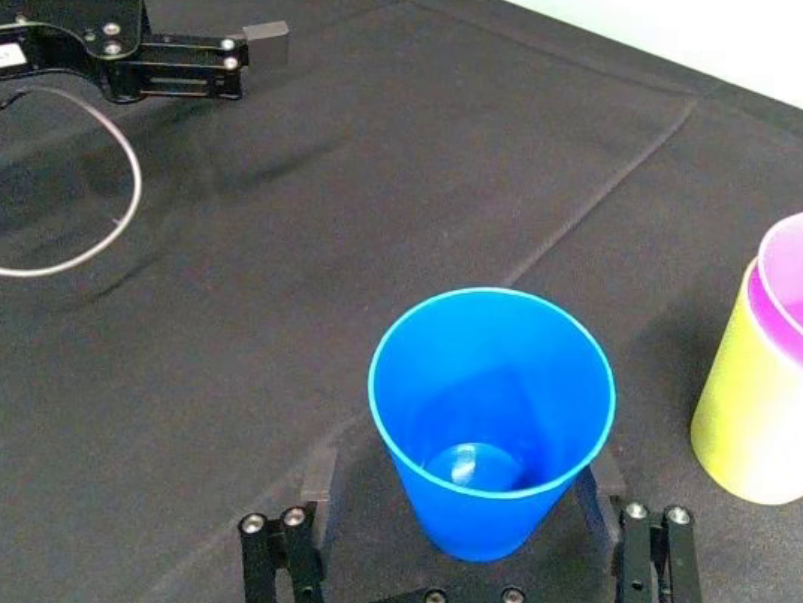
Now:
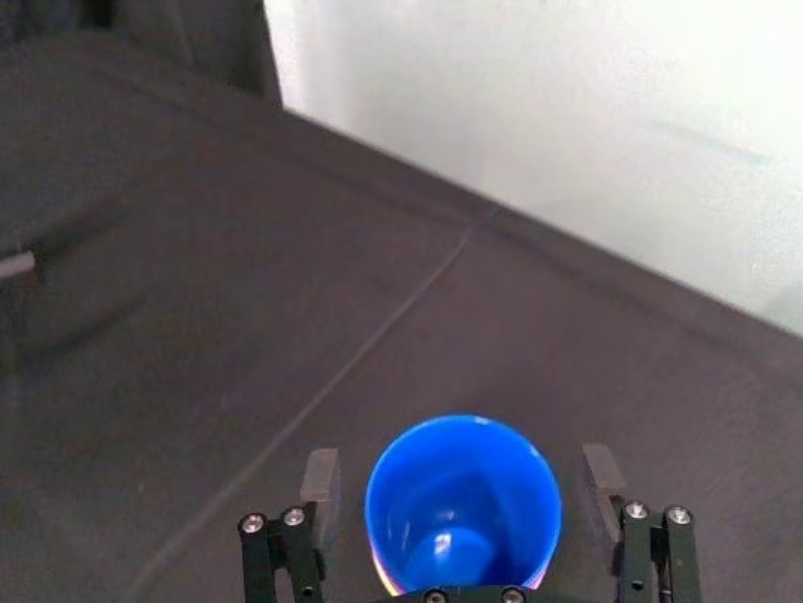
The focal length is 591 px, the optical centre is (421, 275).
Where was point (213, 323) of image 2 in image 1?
[420, 167]
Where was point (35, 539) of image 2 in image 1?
[259, 346]
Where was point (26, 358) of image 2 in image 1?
[226, 184]
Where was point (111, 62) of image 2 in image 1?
out of view
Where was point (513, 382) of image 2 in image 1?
hidden
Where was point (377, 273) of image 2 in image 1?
[595, 133]
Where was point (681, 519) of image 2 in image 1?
on the gripper
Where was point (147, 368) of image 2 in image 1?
[355, 202]
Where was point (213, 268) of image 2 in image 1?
[411, 118]
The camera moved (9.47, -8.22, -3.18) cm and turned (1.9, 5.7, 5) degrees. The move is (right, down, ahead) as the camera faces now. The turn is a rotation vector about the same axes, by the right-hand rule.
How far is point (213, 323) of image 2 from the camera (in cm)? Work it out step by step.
Match in image 1: (420, 167)
Lens distortion: small
With the camera's turn undone = (420, 167) rotated by (-1.9, -5.7, -5) degrees = (353, 190)
Disparity in x = 353 - 213 = 140 px
Pixels from centre = 353 - 421 = -68 px
Depth = (focal length * move right - pixels from centre * move ahead) / disparity = (591 * 9.47 - (-68) * (-3.18)) / 140 = (5596.77 - 216.24) / 140 = 5380.53 / 140 = 38.4 cm
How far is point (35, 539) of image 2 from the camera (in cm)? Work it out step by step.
Match in image 1: (259, 346)
Lens distortion: small
With the camera's turn undone = (259, 346) rotated by (-1.9, -5.7, -5) degrees = (201, 386)
Disparity in x = 201 - 35 = 166 px
Pixels from centre = 201 - 421 = -220 px
Depth = (focal length * move right - pixels from centre * move ahead) / disparity = (591 * 9.47 - (-220) * (-3.18)) / 166 = (5596.77 - 699.6) / 166 = 4897.17 / 166 = 29.5 cm
